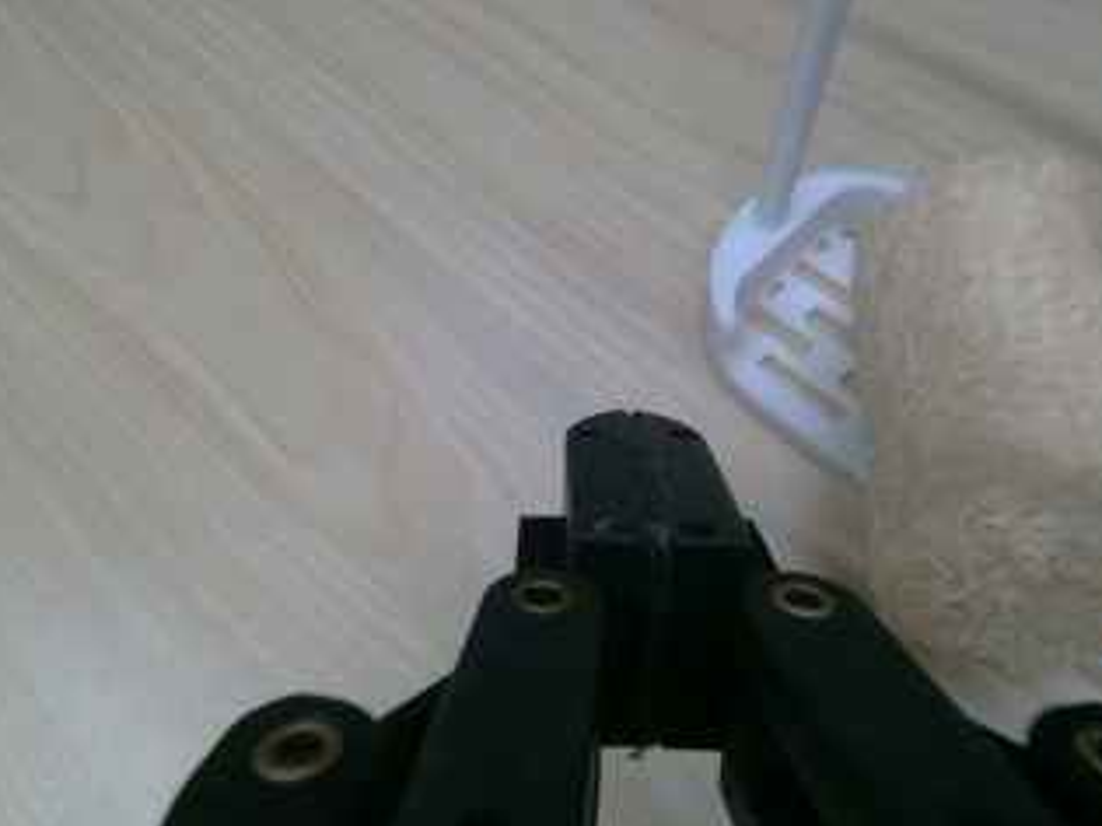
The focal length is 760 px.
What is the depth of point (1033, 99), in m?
0.211
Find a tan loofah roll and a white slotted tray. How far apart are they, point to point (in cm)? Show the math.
Tan loofah roll: pixel (1065, 554), depth ≈ 10.6 cm
White slotted tray: pixel (778, 313), depth ≈ 17.9 cm
Difference in the image plane ≈ 4.7 cm
Depth difference = 17.9 − 10.6 = 7.3 cm
Straight-line distance = √(difference in the image plane² + depth difference²) = √(4.7² + 7.3²) = 8.7 cm
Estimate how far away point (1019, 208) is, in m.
0.128
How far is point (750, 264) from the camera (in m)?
0.168
